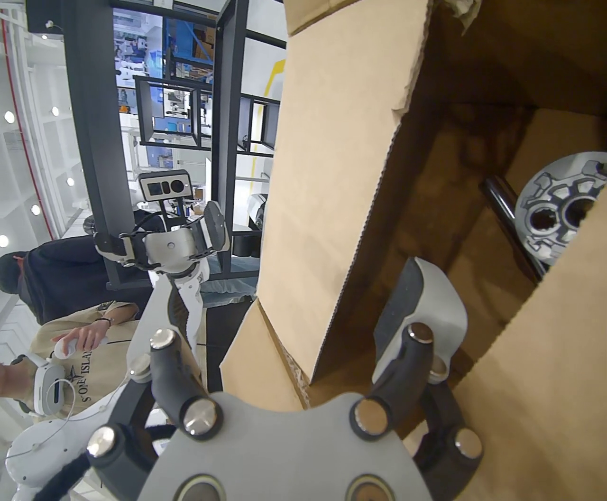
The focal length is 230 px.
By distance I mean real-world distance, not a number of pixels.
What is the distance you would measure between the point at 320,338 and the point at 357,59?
0.523 ft

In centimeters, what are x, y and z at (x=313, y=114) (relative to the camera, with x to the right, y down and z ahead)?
(1.1, -8.4, 13.1)

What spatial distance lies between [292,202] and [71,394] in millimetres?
964

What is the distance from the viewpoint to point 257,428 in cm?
5.7

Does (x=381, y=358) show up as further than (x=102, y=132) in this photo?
No

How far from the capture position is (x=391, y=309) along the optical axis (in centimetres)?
9.1

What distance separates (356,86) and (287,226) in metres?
0.102

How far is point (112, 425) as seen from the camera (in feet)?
0.210

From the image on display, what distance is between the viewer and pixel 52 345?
70.9 centimetres

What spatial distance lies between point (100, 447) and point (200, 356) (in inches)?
35.61

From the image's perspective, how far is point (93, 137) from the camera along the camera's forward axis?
504 millimetres

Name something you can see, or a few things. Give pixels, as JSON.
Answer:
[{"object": "black rod", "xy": [510, 218]}]

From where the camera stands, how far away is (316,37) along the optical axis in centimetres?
11.8

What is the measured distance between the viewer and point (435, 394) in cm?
7.4

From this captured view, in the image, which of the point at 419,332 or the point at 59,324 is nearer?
the point at 419,332

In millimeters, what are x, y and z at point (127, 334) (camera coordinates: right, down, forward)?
(-584, 274, 796)

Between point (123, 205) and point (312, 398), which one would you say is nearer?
point (312, 398)

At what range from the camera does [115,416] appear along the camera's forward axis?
6.8 cm
